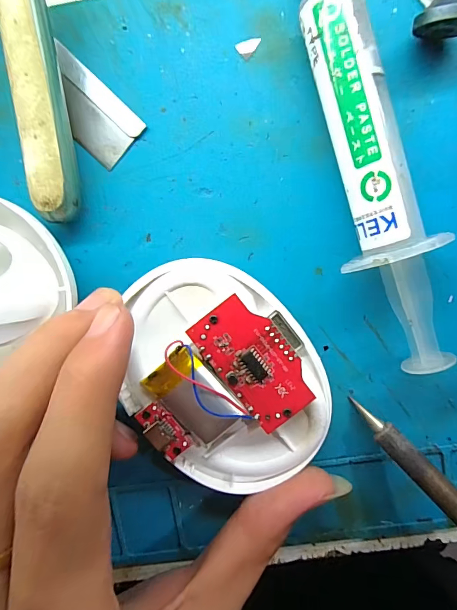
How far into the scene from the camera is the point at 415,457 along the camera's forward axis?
0.378 feet

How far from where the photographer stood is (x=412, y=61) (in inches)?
4.50

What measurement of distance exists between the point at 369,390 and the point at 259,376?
0.044 meters

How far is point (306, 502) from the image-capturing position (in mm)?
115

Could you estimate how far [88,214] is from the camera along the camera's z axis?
0.416 feet

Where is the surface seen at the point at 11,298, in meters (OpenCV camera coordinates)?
(-0.069, -0.002, 0.118)

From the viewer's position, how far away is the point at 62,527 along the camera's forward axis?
7.9 cm

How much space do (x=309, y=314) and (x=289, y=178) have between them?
4.6cm

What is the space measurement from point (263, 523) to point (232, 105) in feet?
0.440

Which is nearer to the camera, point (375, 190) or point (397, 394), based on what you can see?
point (375, 190)

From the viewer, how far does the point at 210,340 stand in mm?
114

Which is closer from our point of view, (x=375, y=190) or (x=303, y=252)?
(x=375, y=190)

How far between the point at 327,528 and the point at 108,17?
19.3 cm

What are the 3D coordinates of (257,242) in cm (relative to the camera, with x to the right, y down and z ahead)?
(1.0, -2.1, 12.5)

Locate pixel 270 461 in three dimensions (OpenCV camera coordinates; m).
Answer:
(0.015, 0.055, 0.125)

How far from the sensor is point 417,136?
0.117 m

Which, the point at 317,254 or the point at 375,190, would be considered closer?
the point at 375,190

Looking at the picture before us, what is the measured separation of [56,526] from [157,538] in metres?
0.078

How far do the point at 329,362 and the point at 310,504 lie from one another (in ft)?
0.154

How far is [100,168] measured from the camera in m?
0.125

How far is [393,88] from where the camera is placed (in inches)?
4.55
